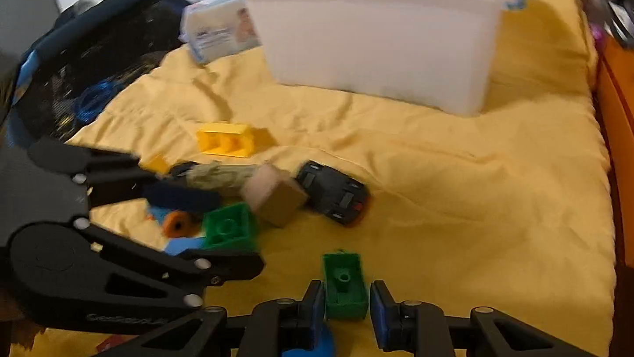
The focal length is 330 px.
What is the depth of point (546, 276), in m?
0.176
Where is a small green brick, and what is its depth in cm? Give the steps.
Pixel: (345, 290)
Endpoints: (343, 251), (348, 320)
Size in pixels = √((348 - 343)² + (320 - 251)²) = 69 px
Actual size ≈ 3.7 cm
Distance from the camera = focal length × actual size / size in pixels = 330 × 3.7 / 69 = 17.7 cm
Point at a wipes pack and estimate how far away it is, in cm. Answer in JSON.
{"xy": [220, 27], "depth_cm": 38.6}
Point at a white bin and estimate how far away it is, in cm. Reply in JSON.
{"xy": [382, 27], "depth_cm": 24.8}
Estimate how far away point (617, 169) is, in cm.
23.7
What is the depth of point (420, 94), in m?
0.298
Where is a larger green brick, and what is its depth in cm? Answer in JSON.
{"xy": [228, 228], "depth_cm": 20.6}
